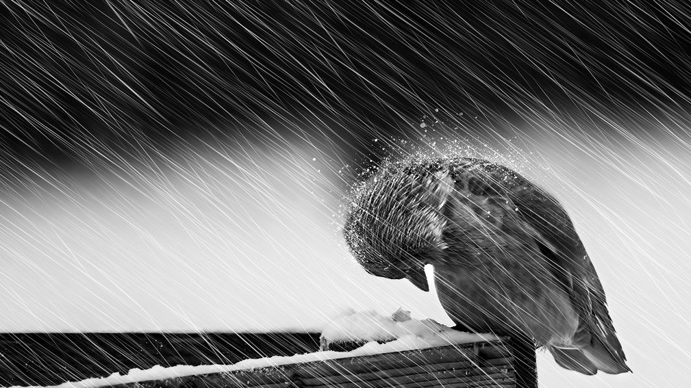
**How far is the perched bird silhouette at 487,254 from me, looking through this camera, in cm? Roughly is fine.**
44 cm.

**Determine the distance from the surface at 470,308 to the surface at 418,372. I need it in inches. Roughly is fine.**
Estimated: 2 in.

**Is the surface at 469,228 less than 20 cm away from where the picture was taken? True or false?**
False

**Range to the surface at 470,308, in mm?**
About 444 mm.

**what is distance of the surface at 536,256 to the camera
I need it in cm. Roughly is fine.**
The depth is 45 cm.

